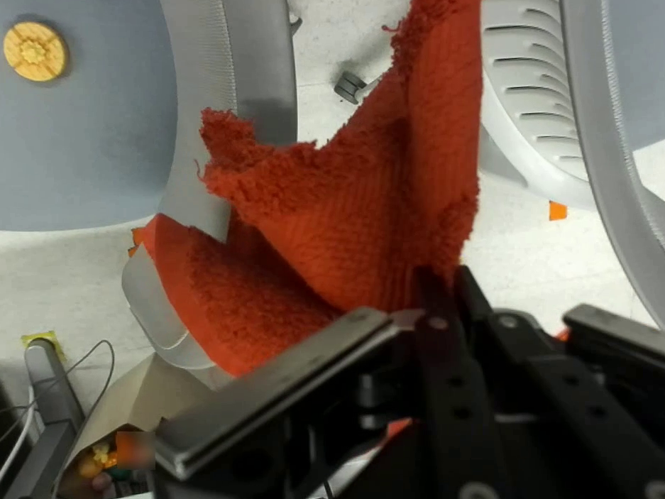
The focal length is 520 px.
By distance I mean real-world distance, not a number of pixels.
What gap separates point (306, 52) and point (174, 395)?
891 millimetres

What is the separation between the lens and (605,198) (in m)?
0.265

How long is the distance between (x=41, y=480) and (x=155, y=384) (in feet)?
1.010

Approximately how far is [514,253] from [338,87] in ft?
2.011

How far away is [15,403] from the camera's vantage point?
1.437 m

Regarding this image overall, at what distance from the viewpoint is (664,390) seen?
0.105m

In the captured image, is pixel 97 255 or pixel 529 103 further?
pixel 97 255

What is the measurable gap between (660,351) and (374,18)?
1.185 metres

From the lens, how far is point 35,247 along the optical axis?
4.194 feet

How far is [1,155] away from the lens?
2.463 feet

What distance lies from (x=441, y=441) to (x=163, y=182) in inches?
30.45

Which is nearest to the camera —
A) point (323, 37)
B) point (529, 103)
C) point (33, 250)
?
point (529, 103)

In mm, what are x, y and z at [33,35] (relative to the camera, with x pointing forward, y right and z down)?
(689, -384, -275)

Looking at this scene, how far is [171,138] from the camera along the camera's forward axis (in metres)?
0.772

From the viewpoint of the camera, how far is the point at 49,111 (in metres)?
0.736

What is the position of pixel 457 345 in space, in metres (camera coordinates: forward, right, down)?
(0.111, 0.027, 0.021)

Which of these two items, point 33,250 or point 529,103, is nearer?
point 529,103

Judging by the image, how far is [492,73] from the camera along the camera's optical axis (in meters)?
0.614

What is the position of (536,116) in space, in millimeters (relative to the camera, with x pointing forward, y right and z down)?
(595, 237, -155)

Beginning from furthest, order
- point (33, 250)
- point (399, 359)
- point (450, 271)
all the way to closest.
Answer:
point (33, 250) > point (450, 271) > point (399, 359)

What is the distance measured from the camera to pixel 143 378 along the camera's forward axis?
50.90 inches

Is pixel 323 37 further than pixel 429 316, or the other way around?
pixel 323 37

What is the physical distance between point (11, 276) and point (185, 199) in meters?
1.026
